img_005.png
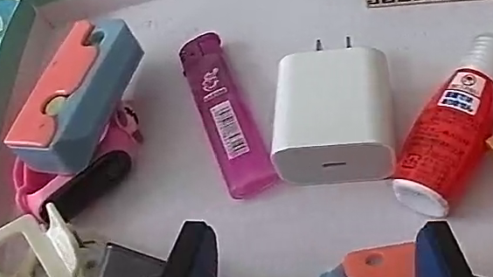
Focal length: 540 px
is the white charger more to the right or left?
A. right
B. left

A. right

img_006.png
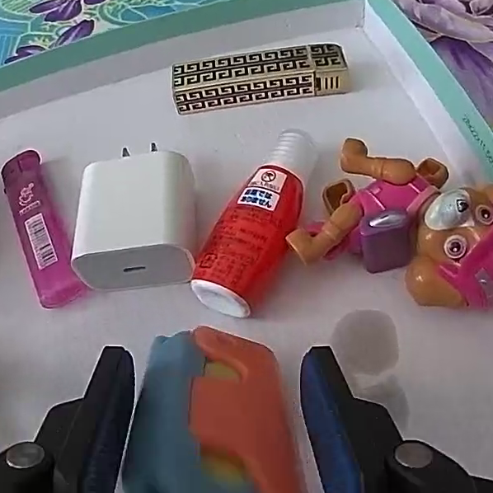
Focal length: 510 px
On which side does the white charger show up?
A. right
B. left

B. left

